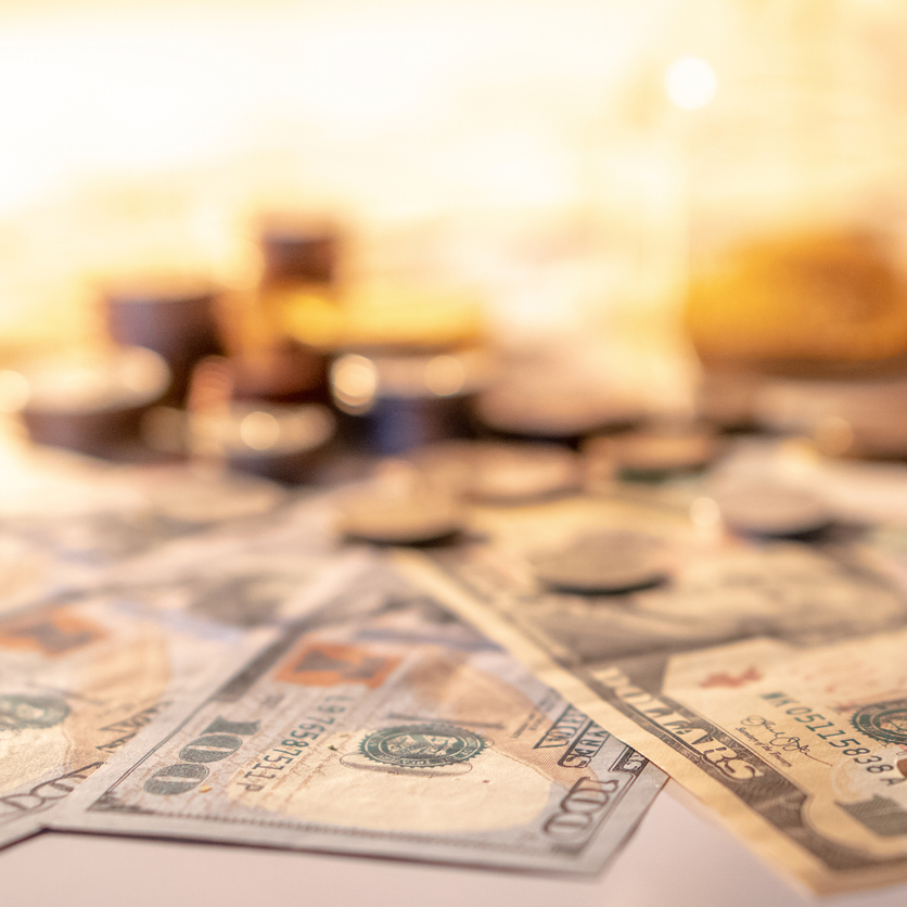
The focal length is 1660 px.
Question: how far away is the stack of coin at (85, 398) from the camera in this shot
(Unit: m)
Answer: ~0.249 m.

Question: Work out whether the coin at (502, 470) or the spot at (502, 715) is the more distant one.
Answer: The coin at (502, 470).

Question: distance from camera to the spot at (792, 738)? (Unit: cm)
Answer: ~15.1 cm.

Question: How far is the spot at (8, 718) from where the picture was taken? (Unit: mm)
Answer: ~156 mm.

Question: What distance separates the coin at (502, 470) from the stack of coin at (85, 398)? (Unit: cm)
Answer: ~6.7 cm.

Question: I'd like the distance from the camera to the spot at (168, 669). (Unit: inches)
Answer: ~6.5 in.

